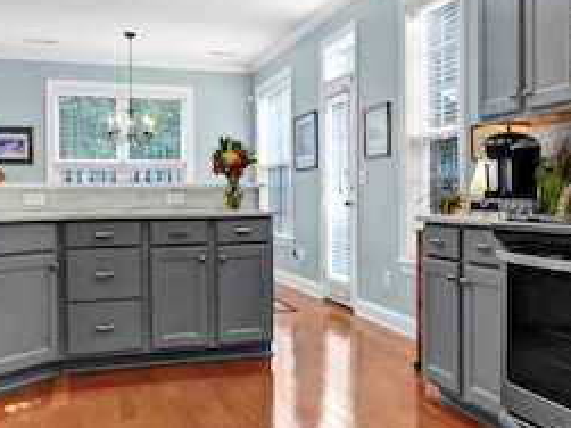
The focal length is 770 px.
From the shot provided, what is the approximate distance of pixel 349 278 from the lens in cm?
679

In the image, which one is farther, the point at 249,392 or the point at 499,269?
the point at 249,392

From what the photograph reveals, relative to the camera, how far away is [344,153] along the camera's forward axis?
6.95 m

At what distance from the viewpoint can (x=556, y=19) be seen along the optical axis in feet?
10.2

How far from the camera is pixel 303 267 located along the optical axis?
819 centimetres

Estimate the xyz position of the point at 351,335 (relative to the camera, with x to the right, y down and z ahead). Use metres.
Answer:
(0.48, 0.86, 5.44)

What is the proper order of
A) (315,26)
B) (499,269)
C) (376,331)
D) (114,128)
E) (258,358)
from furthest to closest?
1. (114,128)
2. (315,26)
3. (376,331)
4. (258,358)
5. (499,269)

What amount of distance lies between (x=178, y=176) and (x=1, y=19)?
3095mm

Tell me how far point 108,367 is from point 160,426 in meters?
1.20

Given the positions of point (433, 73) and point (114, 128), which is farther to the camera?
point (114, 128)

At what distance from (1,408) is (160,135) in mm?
6844

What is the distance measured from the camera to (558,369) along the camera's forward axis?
2.58m

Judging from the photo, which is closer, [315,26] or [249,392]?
[249,392]

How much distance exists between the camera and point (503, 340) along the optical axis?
2925 mm

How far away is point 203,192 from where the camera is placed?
5256mm

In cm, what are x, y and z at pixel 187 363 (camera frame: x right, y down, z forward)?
(-56, 87, 464)

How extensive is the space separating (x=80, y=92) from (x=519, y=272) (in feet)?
26.8

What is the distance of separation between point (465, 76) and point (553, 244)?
221cm

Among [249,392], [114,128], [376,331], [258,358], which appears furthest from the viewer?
[114,128]

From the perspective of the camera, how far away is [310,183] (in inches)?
311

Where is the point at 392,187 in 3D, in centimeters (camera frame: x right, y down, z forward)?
(80, -19, 566)

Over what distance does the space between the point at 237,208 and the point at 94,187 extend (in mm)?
983

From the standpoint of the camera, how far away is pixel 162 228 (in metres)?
4.48
